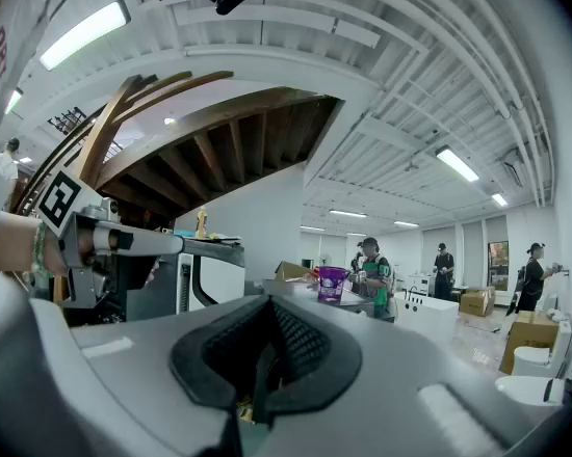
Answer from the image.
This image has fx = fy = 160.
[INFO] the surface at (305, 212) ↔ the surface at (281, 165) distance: 2.55 m.
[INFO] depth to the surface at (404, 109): 1.24 m.
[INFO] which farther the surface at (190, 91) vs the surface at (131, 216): The surface at (131, 216).
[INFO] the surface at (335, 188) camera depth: 3.24 m.
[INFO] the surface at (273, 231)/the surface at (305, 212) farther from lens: The surface at (305, 212).
